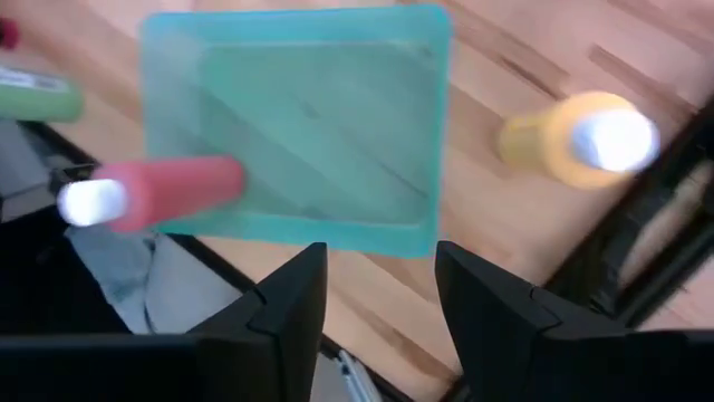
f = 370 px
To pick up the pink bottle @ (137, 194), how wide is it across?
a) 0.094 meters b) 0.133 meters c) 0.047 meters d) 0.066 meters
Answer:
c
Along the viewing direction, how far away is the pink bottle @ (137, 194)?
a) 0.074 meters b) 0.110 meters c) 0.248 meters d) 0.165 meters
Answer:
c
